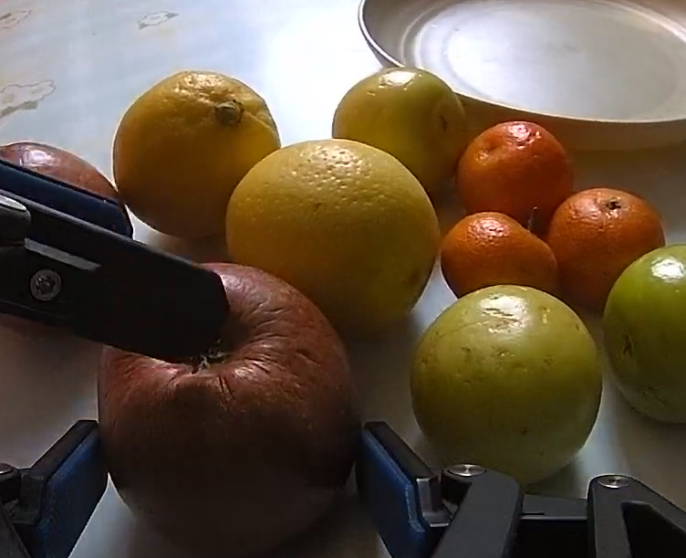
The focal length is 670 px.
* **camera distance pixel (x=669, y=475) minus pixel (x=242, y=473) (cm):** 4.7
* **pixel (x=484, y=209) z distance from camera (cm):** 21.4
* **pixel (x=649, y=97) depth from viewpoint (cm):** 27.7
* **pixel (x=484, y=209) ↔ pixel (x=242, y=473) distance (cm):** 12.9
